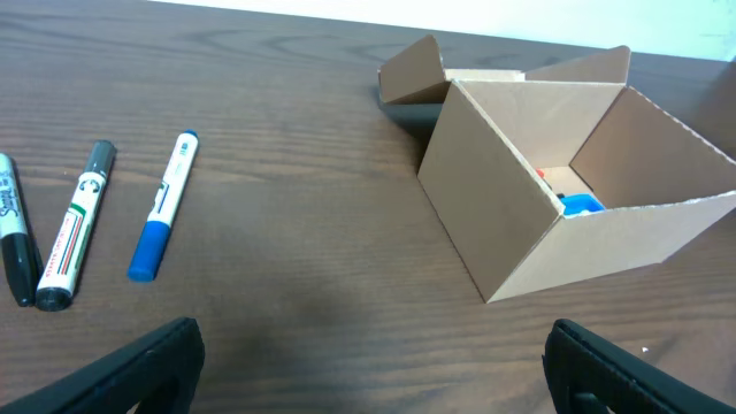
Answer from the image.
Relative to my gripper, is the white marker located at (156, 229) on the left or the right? left
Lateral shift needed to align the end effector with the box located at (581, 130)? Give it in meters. right by 0.211 m
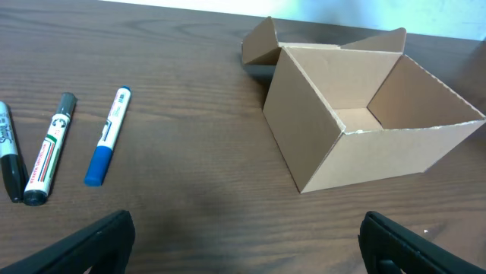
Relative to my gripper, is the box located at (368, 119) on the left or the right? right
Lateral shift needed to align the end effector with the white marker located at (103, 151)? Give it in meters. left by 0.138 m
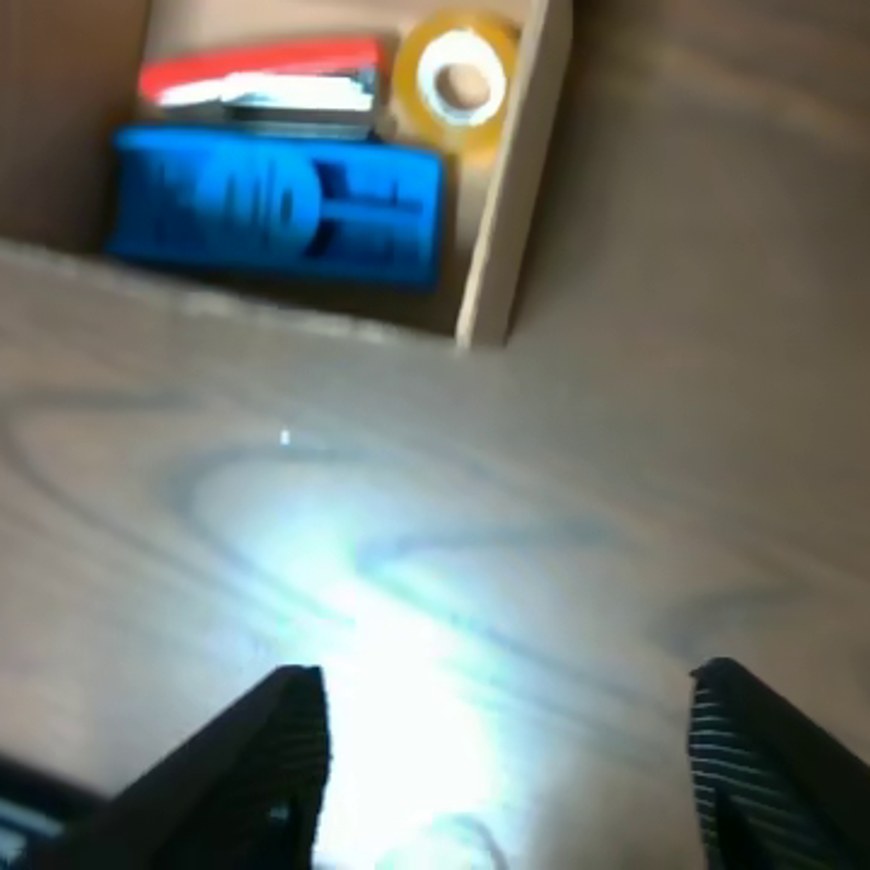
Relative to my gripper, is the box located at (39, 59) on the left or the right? left
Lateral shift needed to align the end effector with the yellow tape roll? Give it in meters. left by 0.014 m
